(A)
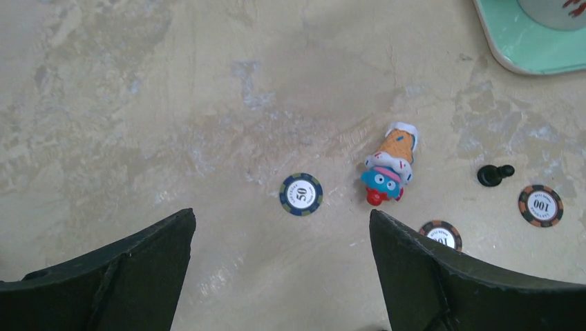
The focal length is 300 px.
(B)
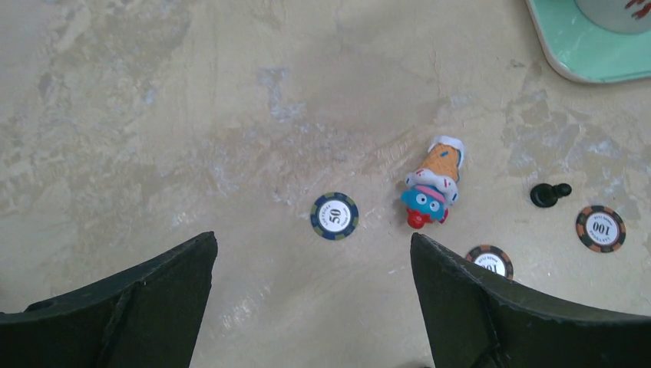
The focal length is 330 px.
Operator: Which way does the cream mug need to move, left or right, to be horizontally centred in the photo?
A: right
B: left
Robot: B
